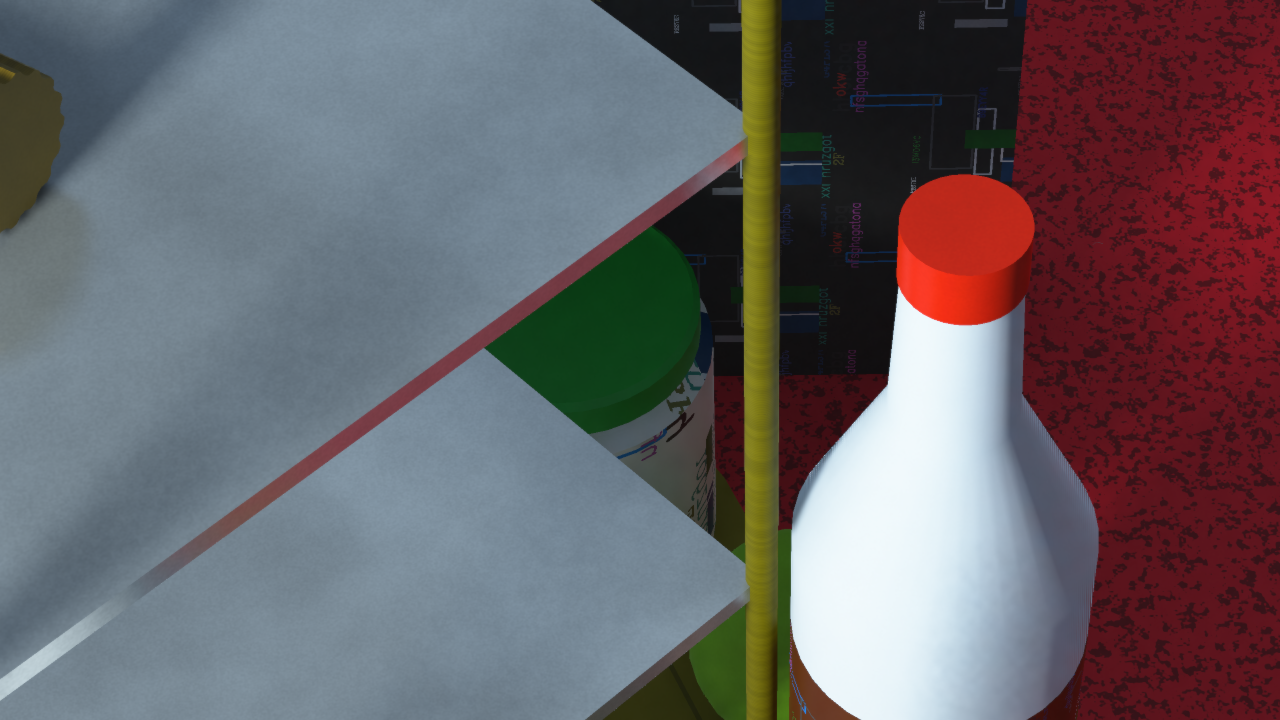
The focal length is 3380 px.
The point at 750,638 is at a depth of thirty-four inches.
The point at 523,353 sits thirty-eight inches from the camera.
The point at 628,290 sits thirty-nine inches from the camera.
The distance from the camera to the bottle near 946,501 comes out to thirty-one inches.
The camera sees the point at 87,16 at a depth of twenty-nine inches.
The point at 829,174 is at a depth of forty-one inches.
